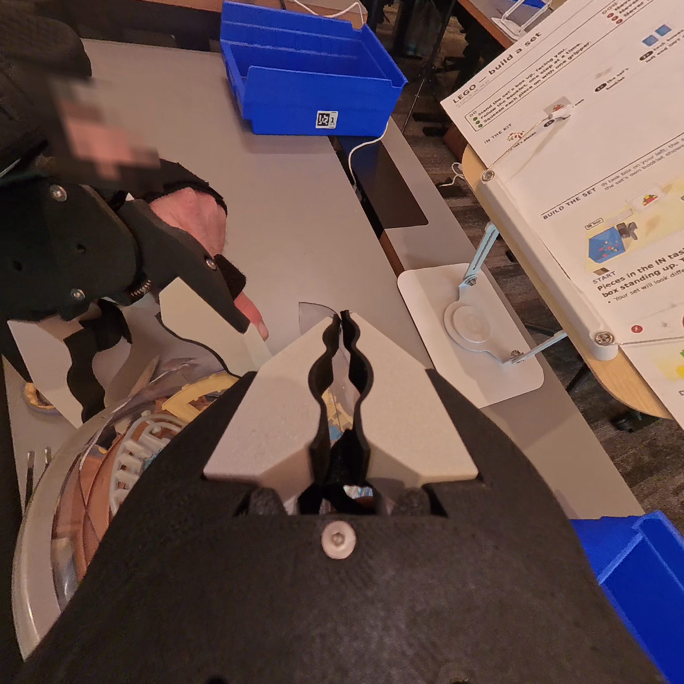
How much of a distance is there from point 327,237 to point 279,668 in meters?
0.464

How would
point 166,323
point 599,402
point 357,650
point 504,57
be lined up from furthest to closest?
point 599,402, point 504,57, point 166,323, point 357,650

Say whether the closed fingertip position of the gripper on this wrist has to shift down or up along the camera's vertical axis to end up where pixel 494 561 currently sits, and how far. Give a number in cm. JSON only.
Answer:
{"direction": "down", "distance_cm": 5.1}

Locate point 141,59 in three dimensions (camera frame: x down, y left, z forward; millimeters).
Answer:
(-535, 380, 544)

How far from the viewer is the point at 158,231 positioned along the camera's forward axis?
12.4cm

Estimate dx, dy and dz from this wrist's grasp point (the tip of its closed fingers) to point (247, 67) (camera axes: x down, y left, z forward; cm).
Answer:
(-54.1, 19.1, 42.9)

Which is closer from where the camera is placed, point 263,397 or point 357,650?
point 357,650

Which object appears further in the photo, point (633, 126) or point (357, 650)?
point (633, 126)

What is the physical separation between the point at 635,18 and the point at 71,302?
0.506 m

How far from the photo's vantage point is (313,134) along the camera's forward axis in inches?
21.96

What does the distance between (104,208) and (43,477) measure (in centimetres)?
12.6

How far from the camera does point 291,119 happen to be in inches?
20.33

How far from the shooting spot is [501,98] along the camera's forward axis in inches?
12.57

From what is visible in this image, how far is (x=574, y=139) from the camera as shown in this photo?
0.275m

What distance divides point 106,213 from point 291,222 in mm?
362

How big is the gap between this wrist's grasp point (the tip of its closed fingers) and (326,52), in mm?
746

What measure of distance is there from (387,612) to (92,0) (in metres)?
0.946

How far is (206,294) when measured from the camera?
5.46 inches

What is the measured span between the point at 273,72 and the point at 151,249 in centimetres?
48.7

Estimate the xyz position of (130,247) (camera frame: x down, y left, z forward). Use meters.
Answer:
(-0.040, 0.090, 0.122)

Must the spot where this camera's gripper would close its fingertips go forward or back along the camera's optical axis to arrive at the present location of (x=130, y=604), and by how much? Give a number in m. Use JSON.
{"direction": "back", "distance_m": 0.110}

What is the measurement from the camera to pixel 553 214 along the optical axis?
27.4 cm

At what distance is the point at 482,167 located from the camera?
320 mm

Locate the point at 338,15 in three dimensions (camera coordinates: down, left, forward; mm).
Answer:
(-632, 7, 556)

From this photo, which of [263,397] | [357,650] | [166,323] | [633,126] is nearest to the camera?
[357,650]

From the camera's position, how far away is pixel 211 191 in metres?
0.182

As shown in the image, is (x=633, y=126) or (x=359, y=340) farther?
(x=633, y=126)
